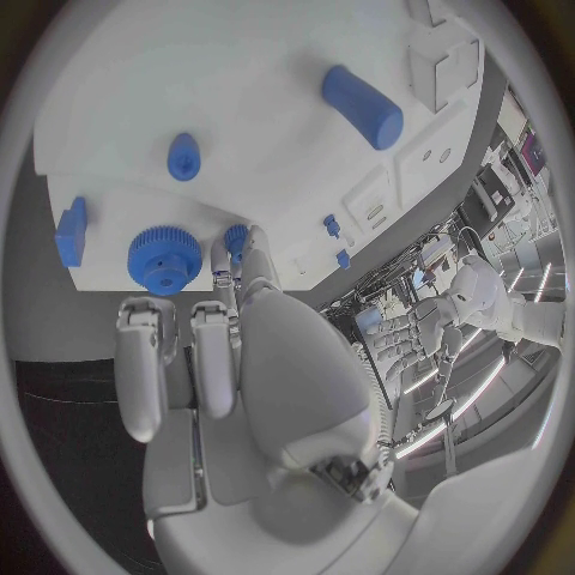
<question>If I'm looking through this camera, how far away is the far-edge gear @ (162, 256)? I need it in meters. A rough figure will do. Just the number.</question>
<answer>0.10</answer>
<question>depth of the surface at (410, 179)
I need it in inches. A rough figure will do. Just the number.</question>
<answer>6</answer>
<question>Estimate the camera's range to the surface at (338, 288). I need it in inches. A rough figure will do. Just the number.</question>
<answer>20</answer>
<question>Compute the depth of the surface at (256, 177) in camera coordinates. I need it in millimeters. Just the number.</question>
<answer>87</answer>
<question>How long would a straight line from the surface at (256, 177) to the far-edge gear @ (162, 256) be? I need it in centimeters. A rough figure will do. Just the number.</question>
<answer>8</answer>
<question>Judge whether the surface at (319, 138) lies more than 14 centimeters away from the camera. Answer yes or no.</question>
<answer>No</answer>
